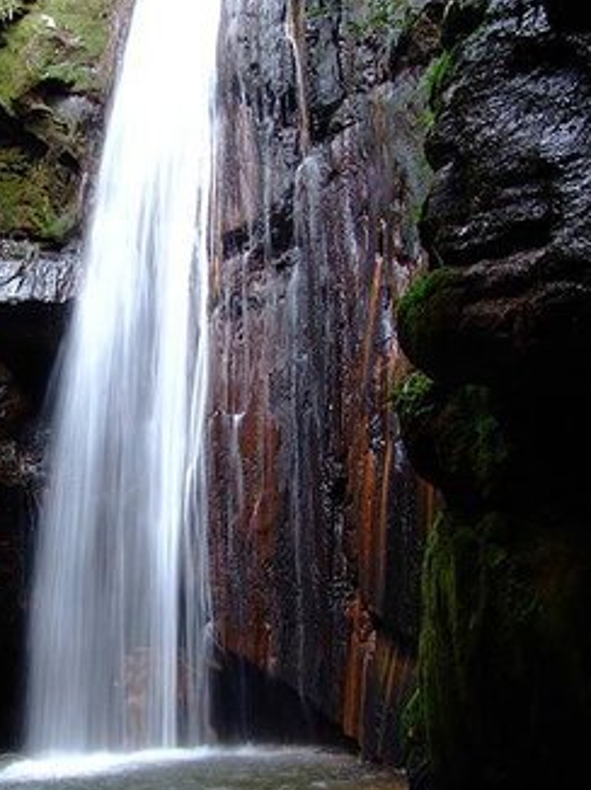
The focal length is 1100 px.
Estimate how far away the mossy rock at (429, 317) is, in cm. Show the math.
Edges: (438, 268), (429, 377)
Physical span ≈ 36.4 cm
Span in pixels = √((438 - 429)² + (377 - 268)²) = 109 px
Distance from the camera = focal length · physical span / span in pixels = 1100 · 36.4 / 109 = 367.3 cm
